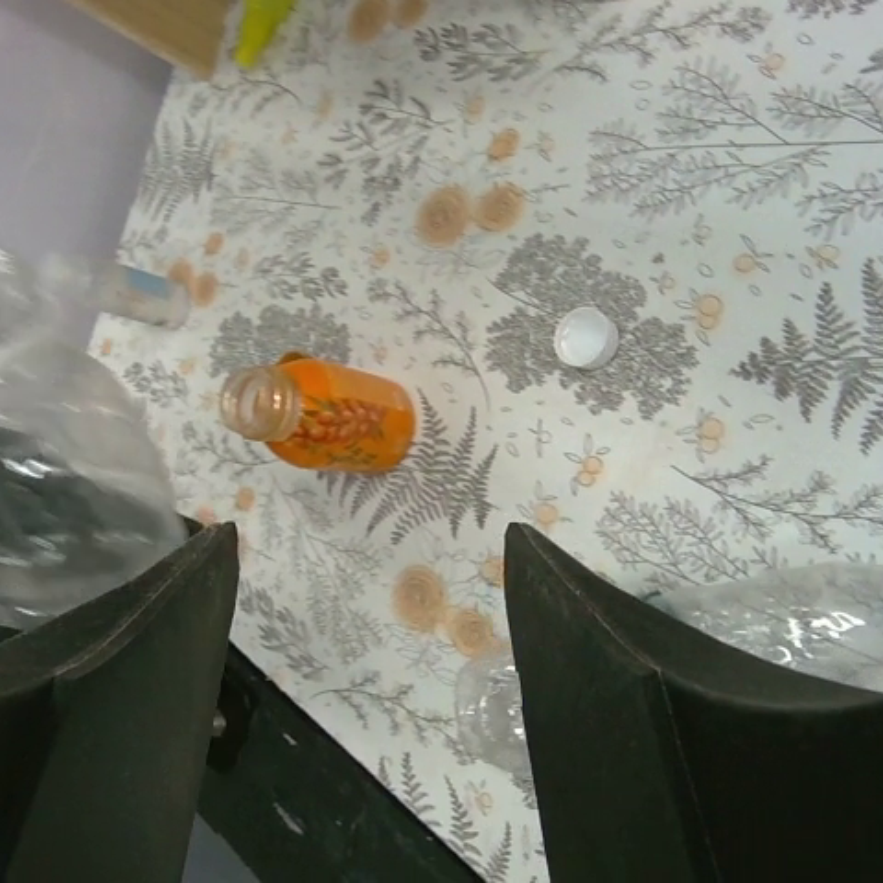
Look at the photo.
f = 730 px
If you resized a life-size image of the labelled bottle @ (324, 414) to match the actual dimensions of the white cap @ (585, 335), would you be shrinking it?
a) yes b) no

a) yes

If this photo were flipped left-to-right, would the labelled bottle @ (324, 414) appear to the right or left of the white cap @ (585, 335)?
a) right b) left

a) right

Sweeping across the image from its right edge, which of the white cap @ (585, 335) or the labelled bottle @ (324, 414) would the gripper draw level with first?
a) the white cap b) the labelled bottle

a) the white cap

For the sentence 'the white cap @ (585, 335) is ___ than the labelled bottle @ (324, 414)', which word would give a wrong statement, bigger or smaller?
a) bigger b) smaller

a) bigger

